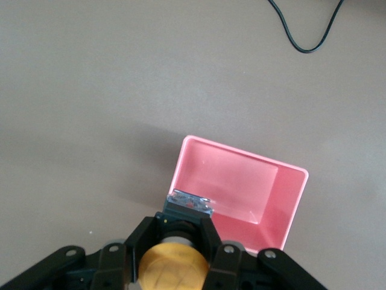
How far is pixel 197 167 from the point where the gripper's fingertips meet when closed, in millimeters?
167

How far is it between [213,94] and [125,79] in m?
0.124

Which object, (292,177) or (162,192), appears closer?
(292,177)

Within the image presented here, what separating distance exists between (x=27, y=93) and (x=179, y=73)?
0.216m

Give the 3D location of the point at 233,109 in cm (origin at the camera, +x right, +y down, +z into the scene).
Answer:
(5.4, -5.0, 32.1)

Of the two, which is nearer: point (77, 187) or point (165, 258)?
point (165, 258)

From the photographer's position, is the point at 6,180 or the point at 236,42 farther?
the point at 6,180

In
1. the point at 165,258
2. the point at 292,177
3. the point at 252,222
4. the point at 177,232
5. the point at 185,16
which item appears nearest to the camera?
the point at 165,258

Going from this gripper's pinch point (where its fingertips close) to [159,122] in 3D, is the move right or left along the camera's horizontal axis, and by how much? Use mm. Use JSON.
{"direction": "left", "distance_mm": 38}

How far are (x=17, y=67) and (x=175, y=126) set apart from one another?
0.771 ft

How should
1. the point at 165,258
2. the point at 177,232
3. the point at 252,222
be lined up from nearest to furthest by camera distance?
the point at 165,258 < the point at 177,232 < the point at 252,222

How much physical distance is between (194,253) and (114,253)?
3.8 cm

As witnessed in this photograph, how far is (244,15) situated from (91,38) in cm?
20.9

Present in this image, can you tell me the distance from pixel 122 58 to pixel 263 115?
8.22 inches

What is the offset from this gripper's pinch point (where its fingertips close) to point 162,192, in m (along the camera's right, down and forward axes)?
(-0.034, 0.006, 0.170)

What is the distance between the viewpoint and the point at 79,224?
1.116 ft

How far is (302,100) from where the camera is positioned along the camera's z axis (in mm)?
319

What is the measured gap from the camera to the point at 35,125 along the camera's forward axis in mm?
328

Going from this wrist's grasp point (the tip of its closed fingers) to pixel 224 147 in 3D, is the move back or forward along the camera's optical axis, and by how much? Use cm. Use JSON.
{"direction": "forward", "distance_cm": 10.3}

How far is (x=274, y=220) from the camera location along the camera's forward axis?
0.983 ft

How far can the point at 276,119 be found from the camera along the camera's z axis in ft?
1.055

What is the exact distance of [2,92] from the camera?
32.4 centimetres

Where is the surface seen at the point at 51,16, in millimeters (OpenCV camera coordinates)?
(-195, -176, 314)

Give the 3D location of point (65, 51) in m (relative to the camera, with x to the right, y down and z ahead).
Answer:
(-0.177, -0.129, 0.318)

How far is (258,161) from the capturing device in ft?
1.068

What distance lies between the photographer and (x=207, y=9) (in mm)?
310

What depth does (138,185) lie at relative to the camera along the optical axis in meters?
0.333
